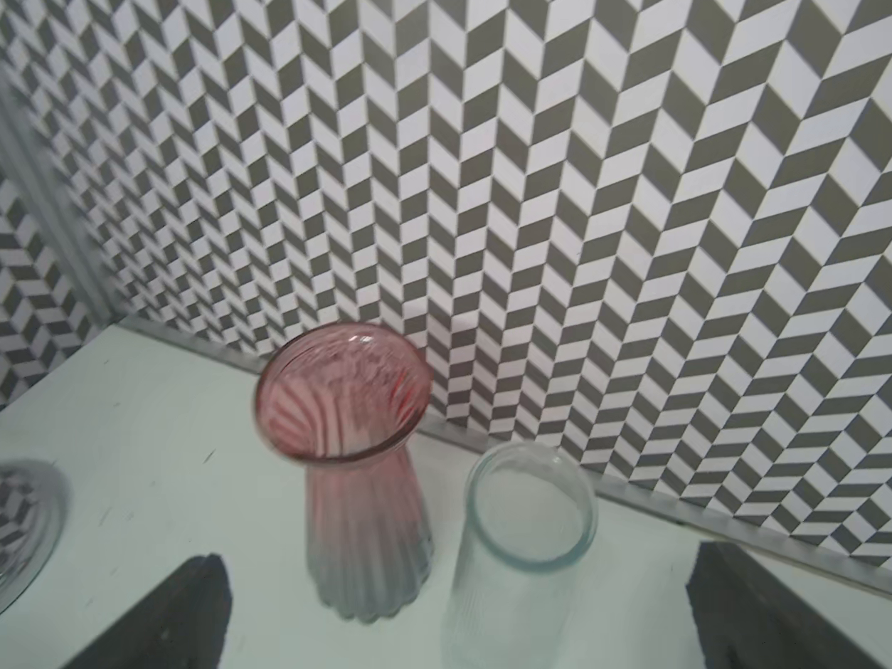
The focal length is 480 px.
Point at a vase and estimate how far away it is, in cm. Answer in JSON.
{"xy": [344, 386], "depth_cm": 28.8}
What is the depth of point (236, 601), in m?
0.382
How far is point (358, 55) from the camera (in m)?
0.341
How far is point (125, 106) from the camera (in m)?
0.441
